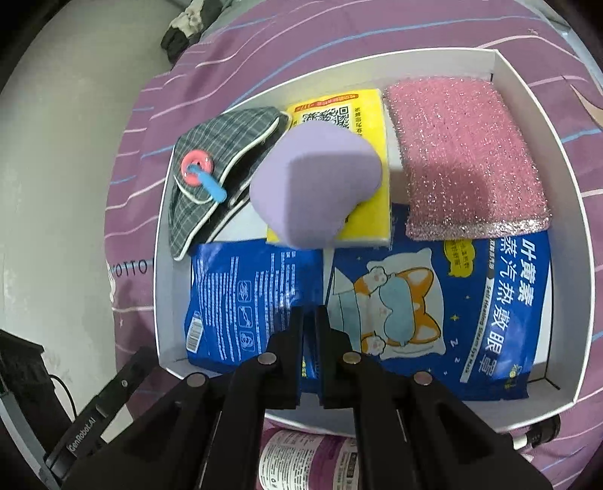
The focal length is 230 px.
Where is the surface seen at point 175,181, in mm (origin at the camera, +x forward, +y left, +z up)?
(145, 97, 53)

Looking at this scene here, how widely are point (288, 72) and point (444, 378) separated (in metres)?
0.218

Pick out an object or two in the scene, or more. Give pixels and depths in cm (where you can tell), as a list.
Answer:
- lilac rounded sponge (312, 189): 9.8 cm
- shallow white cardboard box (531, 100)
- yellow flat packet (361, 124): 10.9 cm
- grey checked fabric pouch (211, 166): 12.2 cm

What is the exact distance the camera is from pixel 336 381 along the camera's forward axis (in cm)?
6.9

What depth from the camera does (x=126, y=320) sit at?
0.169 metres

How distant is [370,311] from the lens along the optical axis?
0.110 metres

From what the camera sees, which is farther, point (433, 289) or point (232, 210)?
point (232, 210)

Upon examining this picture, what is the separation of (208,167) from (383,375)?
5.31 inches

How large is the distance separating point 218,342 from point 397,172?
153mm

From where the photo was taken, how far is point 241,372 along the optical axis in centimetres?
6.8

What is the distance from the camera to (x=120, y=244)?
0.587 feet

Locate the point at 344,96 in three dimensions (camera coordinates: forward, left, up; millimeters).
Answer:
(114, -23, 94)

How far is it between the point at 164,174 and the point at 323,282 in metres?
0.177

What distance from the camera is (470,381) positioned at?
81 millimetres

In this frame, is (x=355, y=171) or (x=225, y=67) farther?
(x=225, y=67)

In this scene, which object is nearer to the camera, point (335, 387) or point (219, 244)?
point (335, 387)

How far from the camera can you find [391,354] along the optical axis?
0.102 meters

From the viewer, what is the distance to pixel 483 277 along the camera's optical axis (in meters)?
0.086
